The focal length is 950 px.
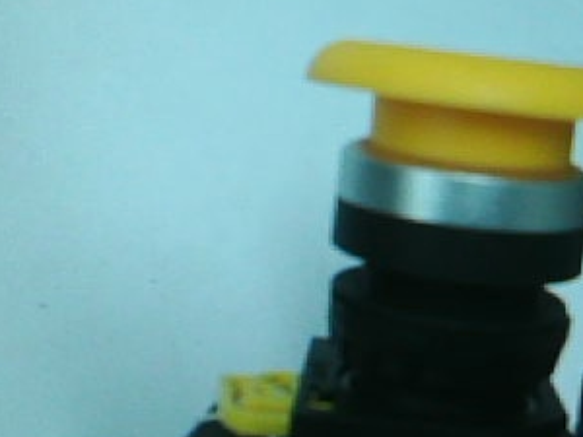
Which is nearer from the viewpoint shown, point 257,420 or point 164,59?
point 257,420

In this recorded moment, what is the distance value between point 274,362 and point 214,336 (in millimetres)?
19

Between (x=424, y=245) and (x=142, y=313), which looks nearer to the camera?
(x=424, y=245)

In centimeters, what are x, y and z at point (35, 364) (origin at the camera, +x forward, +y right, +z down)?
(27.6, -6.9, 4.0)

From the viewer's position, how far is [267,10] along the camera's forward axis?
0.965 feet

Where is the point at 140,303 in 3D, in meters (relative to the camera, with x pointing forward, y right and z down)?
(0.281, -0.042, 0.024)

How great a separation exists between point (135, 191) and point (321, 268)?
0.191ft

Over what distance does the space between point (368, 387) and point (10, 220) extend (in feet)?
0.647

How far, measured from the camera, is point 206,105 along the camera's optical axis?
0.949 ft

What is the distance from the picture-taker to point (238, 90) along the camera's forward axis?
0.291 meters

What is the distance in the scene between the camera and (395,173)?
98mm

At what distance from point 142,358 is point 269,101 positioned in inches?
3.26

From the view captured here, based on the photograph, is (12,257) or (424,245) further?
(12,257)

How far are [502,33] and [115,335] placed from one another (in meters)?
0.149

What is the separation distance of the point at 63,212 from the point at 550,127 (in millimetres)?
204

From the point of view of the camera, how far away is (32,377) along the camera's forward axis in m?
0.275

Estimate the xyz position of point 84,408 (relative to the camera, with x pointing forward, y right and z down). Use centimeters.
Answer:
(27.6, -5.6, 5.2)

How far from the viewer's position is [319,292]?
28.6cm

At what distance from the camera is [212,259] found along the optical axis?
0.284 m

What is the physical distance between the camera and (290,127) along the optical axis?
0.291 metres

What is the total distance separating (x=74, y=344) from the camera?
0.910 ft
